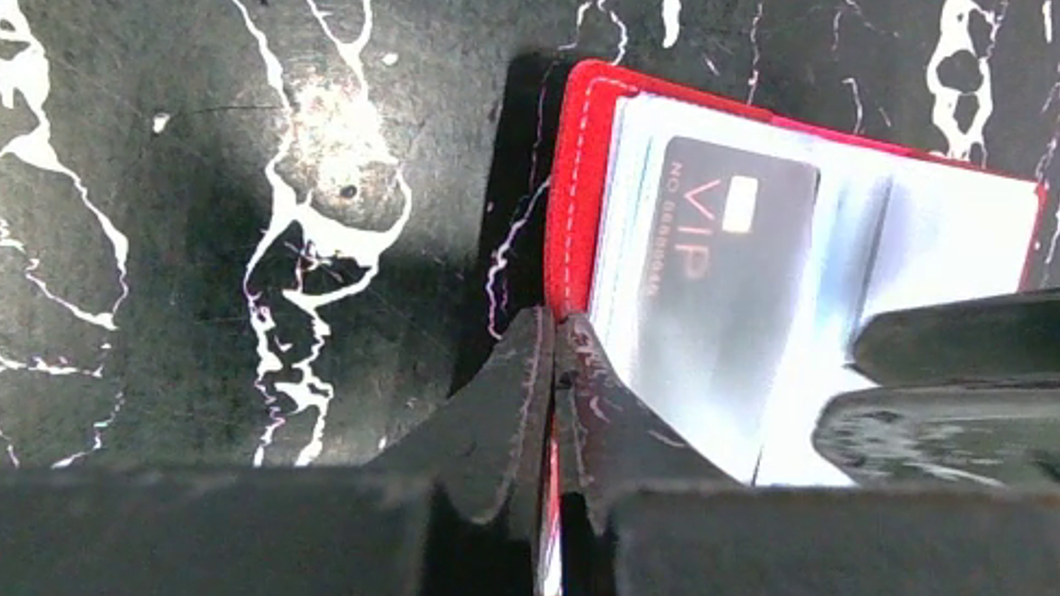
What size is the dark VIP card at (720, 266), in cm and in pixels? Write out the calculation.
Real size ≈ 5.5 cm
Opposite edges: (689, 412), (745, 151)
Size in pixels = √((745 − 689)² + (412 − 151)²) = 267 px
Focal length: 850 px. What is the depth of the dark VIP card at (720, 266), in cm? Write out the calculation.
Distance = focal length × real size ÷ size in pixels = 850 × 5.5 ÷ 267 = 17.5 cm
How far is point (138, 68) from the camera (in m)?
0.133
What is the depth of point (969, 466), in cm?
13.7
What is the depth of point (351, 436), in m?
0.159
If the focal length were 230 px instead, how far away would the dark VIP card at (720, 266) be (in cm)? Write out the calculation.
Distance = focal length × real size ÷ size in pixels = 230 × 5.5 ÷ 267 = 4.7 cm
